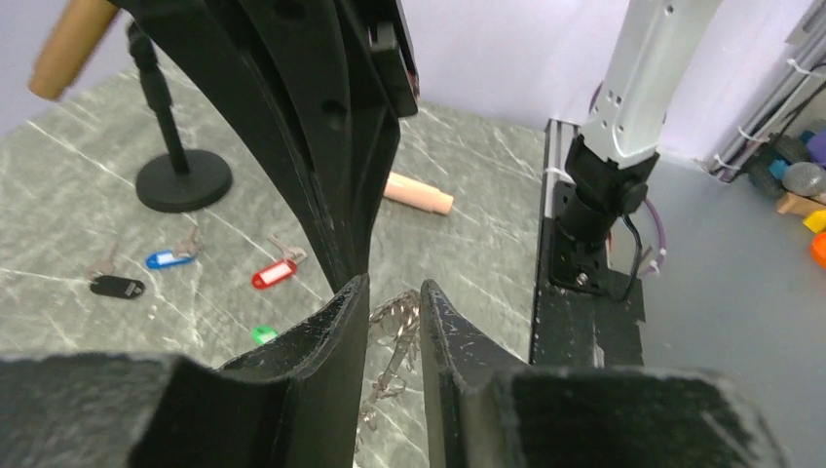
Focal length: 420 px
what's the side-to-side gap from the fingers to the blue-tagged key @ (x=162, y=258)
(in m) 0.260 to the left
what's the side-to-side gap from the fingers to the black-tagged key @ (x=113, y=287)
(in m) 0.288 to the left
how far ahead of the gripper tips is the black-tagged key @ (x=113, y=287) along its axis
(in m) 0.136
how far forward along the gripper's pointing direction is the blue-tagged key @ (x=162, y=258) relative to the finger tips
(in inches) 7.0
